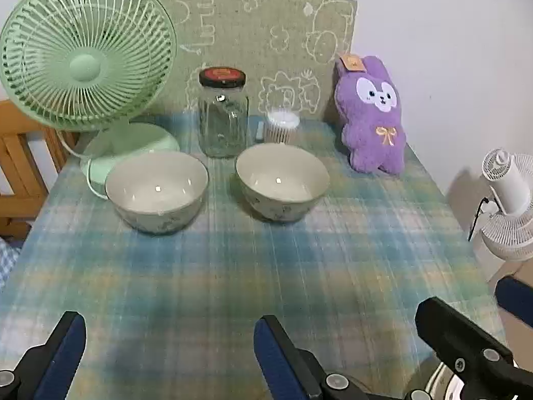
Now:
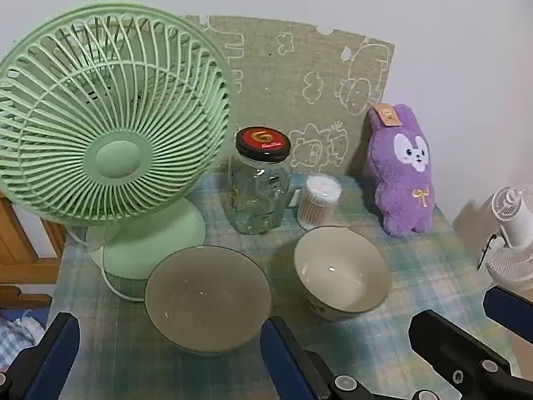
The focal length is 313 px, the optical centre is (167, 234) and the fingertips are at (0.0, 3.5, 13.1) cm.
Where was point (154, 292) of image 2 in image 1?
[113, 180]
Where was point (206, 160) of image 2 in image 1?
[154, 76]
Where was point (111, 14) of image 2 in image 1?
out of view
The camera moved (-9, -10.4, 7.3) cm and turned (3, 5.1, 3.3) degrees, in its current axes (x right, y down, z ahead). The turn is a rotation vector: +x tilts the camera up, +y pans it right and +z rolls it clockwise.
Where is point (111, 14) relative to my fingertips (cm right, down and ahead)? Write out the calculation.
In image 1: out of view, so can't triangulate
Estimated depth ≈ 16.0 cm
Right of the camera ≈ -3.6 cm
Down from the camera ≈ -13.9 cm
Offset = (right, down, depth) - fingertips = (-3.6, -13.9, 16.0) - (0.0, 3.5, 13.1) = (-3.6, -17.4, 2.9) cm
If I closed now, would that point be between the fingertips? no
